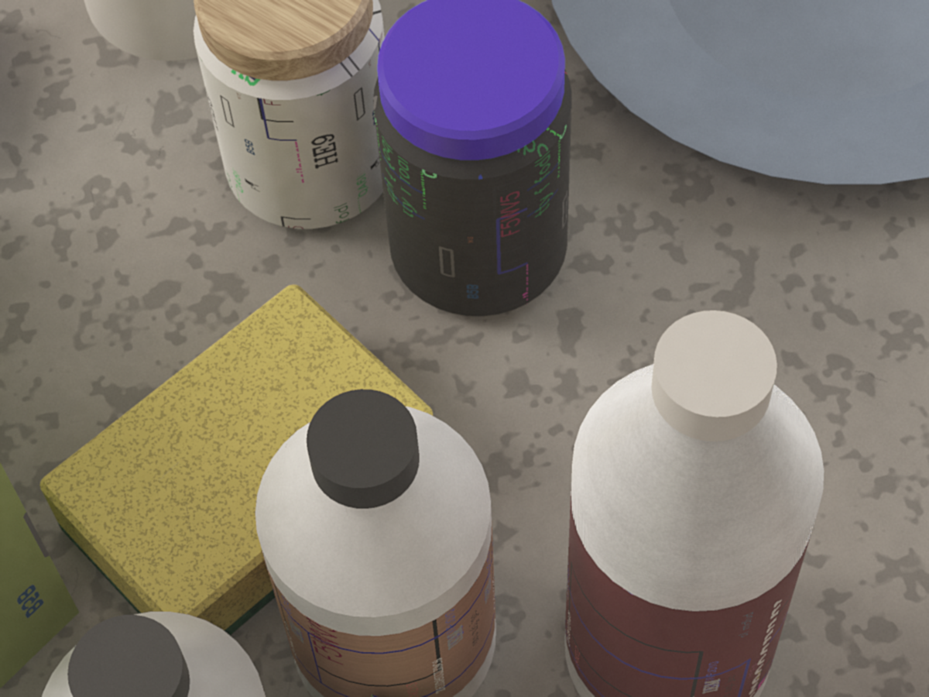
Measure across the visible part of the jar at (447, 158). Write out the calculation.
Real size ≈ 6.3 cm
Edges: (379, 158), (569, 158)
Size in the image = 569 - 379 = 190 px
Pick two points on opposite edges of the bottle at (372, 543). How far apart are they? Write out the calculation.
Real size ≈ 6.6 cm
Edges: (261, 548), (492, 539)
Size in the image = sqrt((492 - 261)^2 + (548 - 539)^2) = 231 px
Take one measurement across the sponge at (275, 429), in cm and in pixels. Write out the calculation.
Real size ≈ 11.6 cm
Edges: (110, 582), (365, 347)
Size in the image = sqrt((365 - 110)^2 + (582 - 347)^2) = 347 px
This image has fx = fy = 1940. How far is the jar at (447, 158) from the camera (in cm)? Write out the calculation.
Distance from the camera = focal length * real size / size in the image = 1940 * 6.3 / 190 = 64.3 cm
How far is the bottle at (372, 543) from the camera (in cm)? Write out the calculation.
Distance from the camera = focal length * real size / size in the image = 1940 * 6.6 / 231 = 55.4 cm
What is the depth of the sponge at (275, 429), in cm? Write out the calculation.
Distance from the camera = focal length * real size / size in the image = 1940 * 11.6 / 347 = 64.9 cm
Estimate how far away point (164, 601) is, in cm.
61.7
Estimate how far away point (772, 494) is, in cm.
50.2
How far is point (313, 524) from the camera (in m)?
0.538
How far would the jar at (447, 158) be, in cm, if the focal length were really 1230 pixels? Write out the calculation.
Distance from the camera = focal length * real size / size in the image = 1230 * 6.3 / 190 = 40.8 cm
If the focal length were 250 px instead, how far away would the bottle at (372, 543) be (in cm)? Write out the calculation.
Distance from the camera = focal length * real size / size in the image = 250 * 6.6 / 231 = 7.1 cm
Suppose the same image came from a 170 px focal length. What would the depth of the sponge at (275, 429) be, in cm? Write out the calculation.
Distance from the camera = focal length * real size / size in the image = 170 * 11.6 / 347 = 5.7 cm
